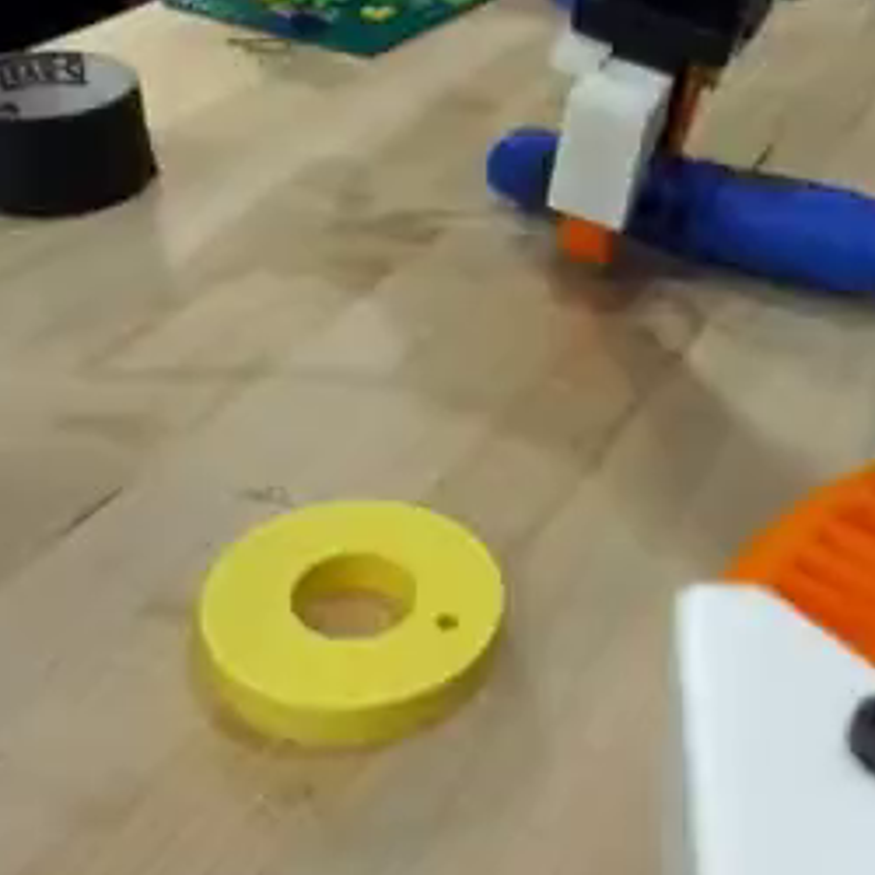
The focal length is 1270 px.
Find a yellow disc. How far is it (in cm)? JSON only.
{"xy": [320, 691], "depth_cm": 34.5}
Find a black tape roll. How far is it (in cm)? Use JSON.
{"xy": [47, 106], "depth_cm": 57.3}
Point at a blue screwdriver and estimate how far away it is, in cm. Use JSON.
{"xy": [810, 236], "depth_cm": 55.1}
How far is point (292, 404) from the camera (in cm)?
47.7
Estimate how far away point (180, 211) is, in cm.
59.4
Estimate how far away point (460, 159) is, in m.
0.67
